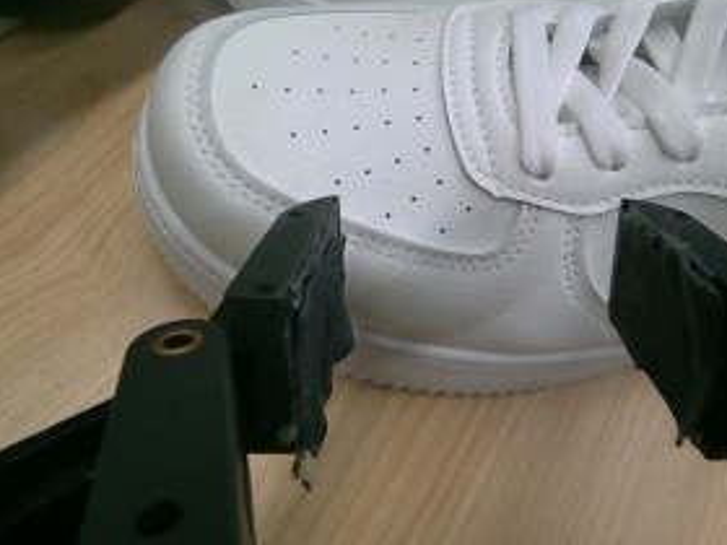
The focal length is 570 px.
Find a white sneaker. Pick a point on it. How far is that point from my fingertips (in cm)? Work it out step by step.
Where the fingertips would meet: pixel (473, 243), depth ≈ 11.2 cm
White sneaker: pixel (445, 115), depth ≈ 12.9 cm
Forward = object depth - fingertip depth = 12.9 - 11.2 = 1.7 cm
Right of the fingertips ≈ -0.5 cm
Down from the fingertips ≈ -2.9 cm
Straight-line distance = √(forward² + right² + down²) = √(1.7² + (-0.5)² + (-2.9)²) = 3.4 cm
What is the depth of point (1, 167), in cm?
16.3
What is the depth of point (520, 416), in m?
0.169
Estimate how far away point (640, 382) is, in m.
0.183
